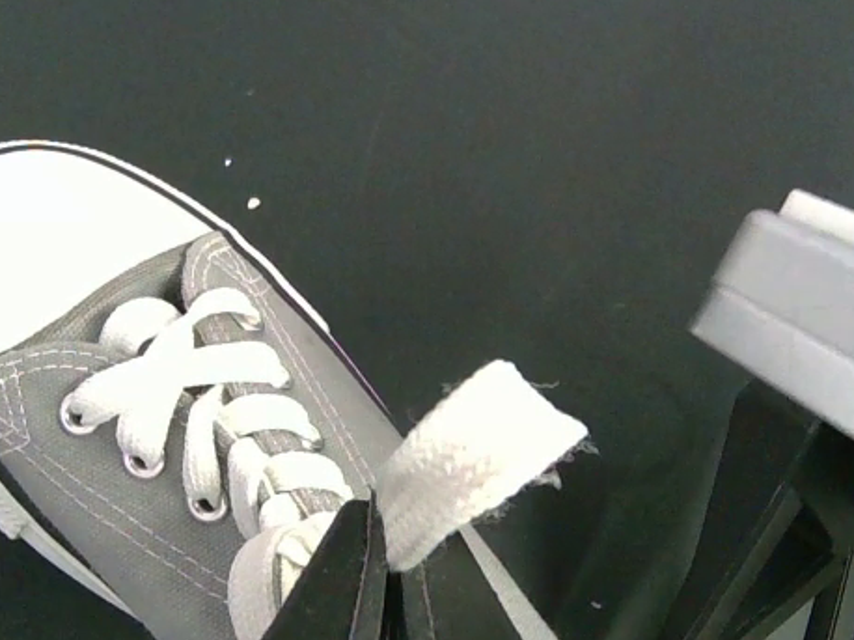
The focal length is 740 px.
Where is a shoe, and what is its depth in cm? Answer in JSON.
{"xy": [135, 394], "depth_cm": 14.4}
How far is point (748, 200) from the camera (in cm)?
32.0
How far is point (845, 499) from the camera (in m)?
0.169
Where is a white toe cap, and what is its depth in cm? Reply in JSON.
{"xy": [27, 226], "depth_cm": 16.9}
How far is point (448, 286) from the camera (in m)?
0.249
